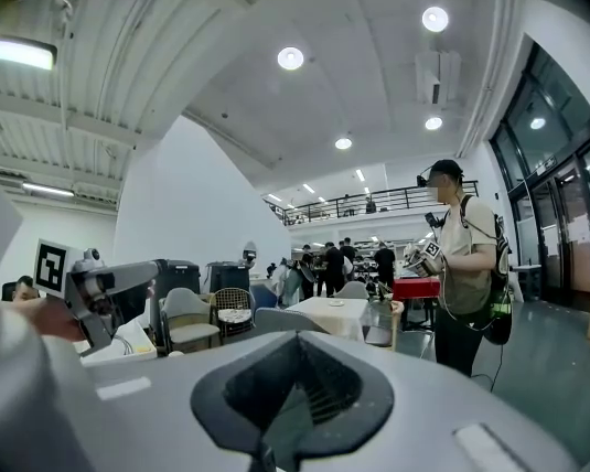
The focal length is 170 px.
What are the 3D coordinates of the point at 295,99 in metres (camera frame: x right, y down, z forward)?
(-0.027, -3.944, 4.105)

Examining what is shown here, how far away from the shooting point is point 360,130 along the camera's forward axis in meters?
4.980

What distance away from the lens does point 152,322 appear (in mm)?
1355

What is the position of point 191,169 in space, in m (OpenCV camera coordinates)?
(-1.703, -1.119, 2.422)

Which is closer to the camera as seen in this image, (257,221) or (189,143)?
(189,143)

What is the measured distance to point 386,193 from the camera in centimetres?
540.5

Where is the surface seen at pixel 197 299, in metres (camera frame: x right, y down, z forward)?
(-0.970, 0.615, 1.446)

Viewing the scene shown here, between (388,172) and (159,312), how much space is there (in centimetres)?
709.7

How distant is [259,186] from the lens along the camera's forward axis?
807.3 cm

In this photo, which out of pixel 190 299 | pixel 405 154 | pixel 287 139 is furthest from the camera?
pixel 287 139

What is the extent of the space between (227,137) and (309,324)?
22.426 ft

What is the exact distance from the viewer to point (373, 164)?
5.492 meters

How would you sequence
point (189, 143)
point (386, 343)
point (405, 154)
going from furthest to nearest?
point (405, 154) > point (189, 143) > point (386, 343)

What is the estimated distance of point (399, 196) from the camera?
507.5 cm

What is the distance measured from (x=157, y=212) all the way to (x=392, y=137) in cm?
673.4

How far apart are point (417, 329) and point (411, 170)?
17.404 ft

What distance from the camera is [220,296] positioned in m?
1.860

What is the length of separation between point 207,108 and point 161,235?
4.714 metres

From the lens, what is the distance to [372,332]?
1.197m

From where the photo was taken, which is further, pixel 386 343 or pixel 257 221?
pixel 257 221

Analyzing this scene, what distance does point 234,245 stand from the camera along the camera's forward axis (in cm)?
311.2

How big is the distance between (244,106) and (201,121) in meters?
1.601

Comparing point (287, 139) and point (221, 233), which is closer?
point (221, 233)
